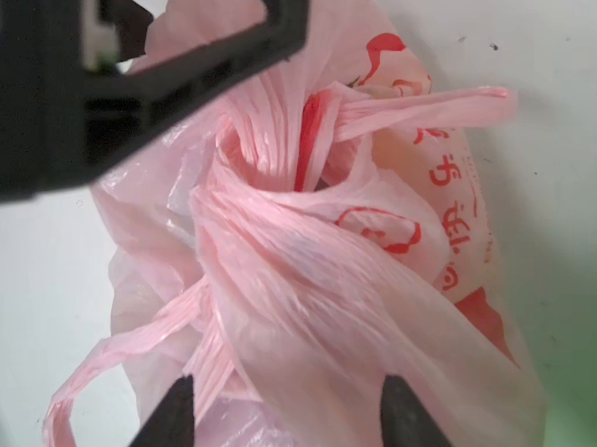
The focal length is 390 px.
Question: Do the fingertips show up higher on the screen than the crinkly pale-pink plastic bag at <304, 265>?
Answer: no

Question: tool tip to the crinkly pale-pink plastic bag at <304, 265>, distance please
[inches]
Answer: ~1.4 in

